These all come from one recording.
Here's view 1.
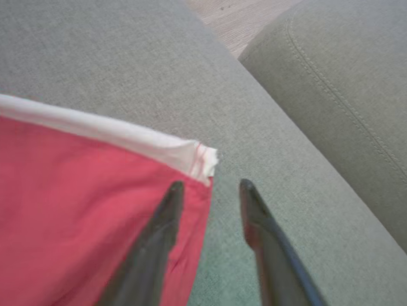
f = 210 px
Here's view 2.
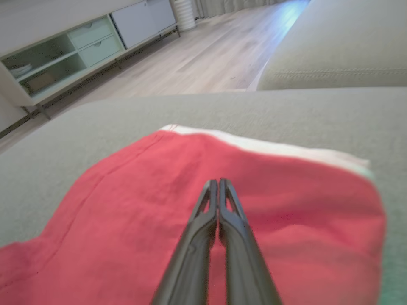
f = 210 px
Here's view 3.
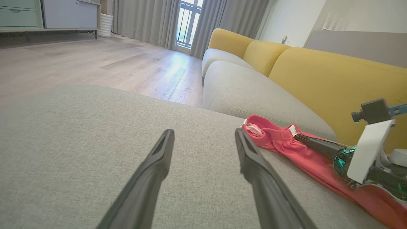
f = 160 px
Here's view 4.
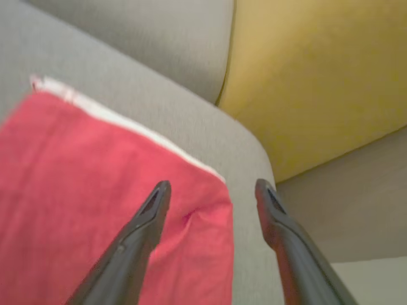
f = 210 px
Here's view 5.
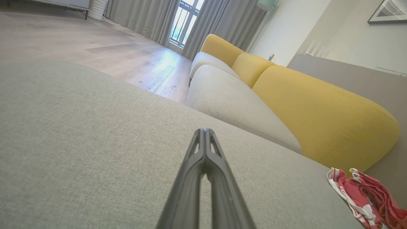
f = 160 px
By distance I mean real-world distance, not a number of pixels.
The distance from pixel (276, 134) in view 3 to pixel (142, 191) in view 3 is twenty-nine centimetres.
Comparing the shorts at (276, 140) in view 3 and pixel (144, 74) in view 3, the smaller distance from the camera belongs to the shorts at (276, 140) in view 3.
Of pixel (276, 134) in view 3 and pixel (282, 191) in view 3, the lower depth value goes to pixel (282, 191) in view 3.
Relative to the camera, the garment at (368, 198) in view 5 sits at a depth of thirty-six centimetres.
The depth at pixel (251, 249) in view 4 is twenty-four centimetres.
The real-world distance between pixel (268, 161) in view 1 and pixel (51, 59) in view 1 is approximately nineteen centimetres.
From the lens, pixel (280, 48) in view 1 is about thirty centimetres away.
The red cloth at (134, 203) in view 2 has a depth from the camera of twelve centimetres.
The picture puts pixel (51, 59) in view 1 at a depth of seventeen centimetres.
